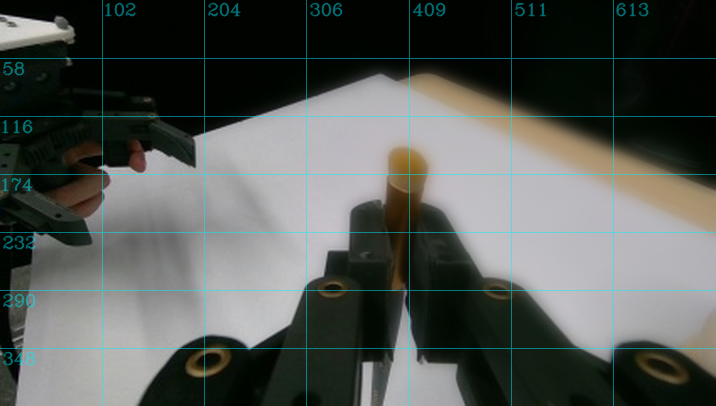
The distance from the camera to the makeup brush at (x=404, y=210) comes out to 8.7cm.
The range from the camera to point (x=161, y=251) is 34.8cm.
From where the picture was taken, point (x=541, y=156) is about 40.2cm away.
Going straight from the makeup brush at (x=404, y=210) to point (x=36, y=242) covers 44.9cm.
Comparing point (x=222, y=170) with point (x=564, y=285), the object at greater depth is point (x=222, y=170).
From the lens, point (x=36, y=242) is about 37.5cm away.
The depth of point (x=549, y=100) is 134.1cm.
